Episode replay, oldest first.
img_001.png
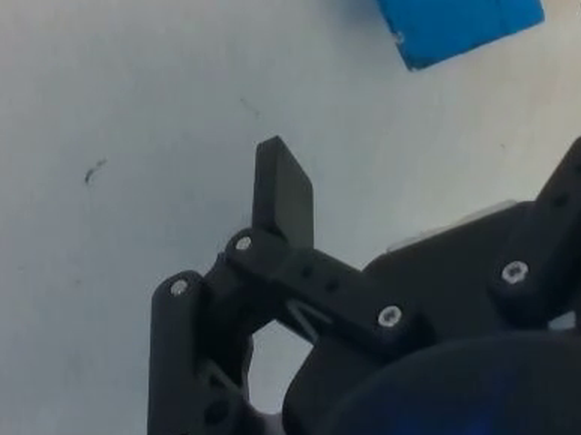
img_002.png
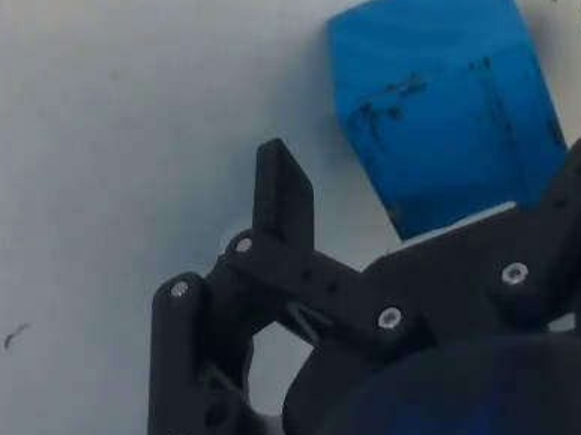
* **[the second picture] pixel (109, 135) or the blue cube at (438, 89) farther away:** pixel (109, 135)
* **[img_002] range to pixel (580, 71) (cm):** 26.9
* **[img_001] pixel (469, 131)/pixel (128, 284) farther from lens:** pixel (128, 284)
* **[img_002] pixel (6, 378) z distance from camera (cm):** 35.0
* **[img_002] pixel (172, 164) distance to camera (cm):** 28.9
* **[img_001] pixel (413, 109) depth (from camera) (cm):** 38.3
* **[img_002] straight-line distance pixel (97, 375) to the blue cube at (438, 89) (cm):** 19.5
